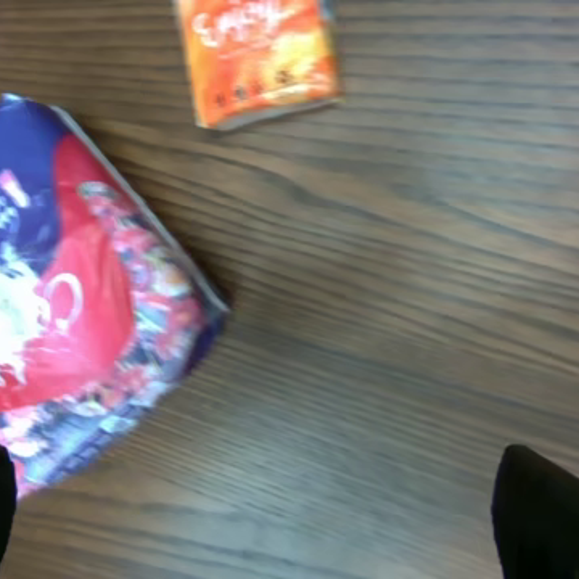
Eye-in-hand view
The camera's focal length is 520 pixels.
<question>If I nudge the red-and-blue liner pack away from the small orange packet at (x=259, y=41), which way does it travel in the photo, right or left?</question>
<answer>Left.</answer>
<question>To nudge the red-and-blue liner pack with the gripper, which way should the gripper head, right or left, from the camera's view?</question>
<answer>Left.</answer>
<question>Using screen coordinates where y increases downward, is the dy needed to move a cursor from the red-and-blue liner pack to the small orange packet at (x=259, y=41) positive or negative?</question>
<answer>Negative.</answer>
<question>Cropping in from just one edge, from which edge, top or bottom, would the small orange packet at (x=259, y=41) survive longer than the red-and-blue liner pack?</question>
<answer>Bottom.</answer>
